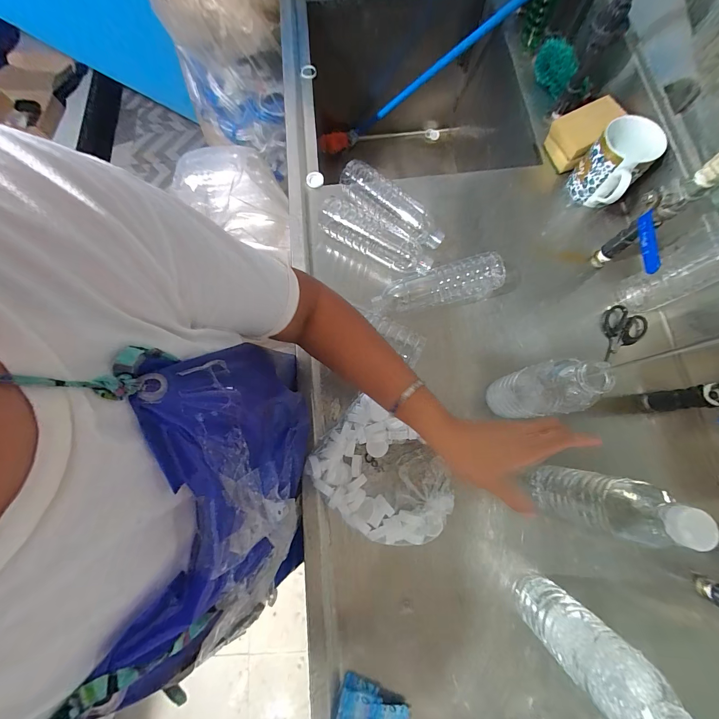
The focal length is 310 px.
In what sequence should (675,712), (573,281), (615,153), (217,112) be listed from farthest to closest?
(217,112)
(573,281)
(615,153)
(675,712)

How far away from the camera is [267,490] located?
0.25 meters

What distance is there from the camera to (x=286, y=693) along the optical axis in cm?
112.0

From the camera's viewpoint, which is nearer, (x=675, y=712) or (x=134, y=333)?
(x=134, y=333)

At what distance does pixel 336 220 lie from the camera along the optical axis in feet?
1.73

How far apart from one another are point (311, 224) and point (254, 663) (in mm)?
1546

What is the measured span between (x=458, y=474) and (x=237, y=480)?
0.725ft

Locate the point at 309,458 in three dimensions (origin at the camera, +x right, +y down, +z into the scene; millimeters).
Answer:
(-72, 140, 438)

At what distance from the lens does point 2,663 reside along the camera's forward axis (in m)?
0.13

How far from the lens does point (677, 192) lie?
1.260ft

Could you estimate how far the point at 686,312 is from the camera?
50.5cm

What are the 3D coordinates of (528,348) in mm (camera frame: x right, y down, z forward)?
(265, -18, 484)

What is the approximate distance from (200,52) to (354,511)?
1.19m

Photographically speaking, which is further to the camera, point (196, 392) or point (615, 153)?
point (615, 153)

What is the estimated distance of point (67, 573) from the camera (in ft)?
0.47

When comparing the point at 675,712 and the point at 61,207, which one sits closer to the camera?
the point at 61,207

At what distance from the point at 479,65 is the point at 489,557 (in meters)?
1.06

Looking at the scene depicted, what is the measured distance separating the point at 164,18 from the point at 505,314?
3.655 feet

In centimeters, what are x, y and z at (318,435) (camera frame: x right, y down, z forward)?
(-6.1, 11.4, 46.2)

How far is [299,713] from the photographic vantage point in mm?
1092

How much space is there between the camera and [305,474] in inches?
16.84

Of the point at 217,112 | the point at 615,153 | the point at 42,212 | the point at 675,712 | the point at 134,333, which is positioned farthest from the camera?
the point at 217,112

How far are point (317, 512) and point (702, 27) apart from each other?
92.5 cm
